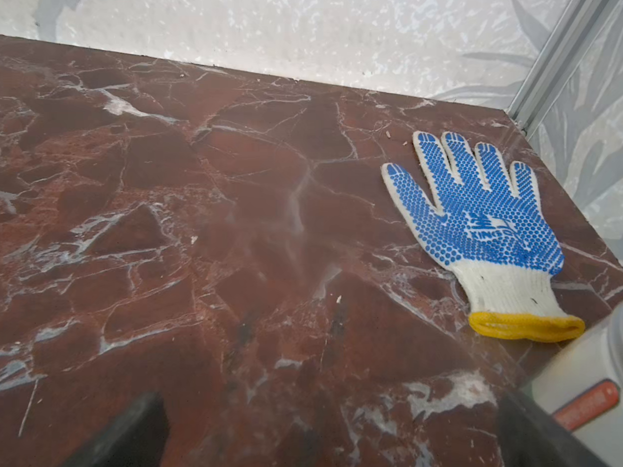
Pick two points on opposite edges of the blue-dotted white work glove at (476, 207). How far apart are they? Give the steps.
Real size ~ 20.8 cm
Edges: (431, 134), (558, 340)
Size in pixels = sqrt((558 - 431)**2 + (340 - 134)**2) = 242 px
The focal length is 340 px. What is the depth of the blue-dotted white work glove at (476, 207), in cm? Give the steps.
Distance = focal length * real size / size in pixels = 340 * 20.8 / 242 = 29.2 cm
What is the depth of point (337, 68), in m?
0.43
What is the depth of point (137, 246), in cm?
21.2
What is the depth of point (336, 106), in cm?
37.2
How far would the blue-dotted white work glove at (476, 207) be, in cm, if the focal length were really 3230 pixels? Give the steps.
Distance = focal length * real size / size in pixels = 3230 * 20.8 / 242 = 277.6 cm
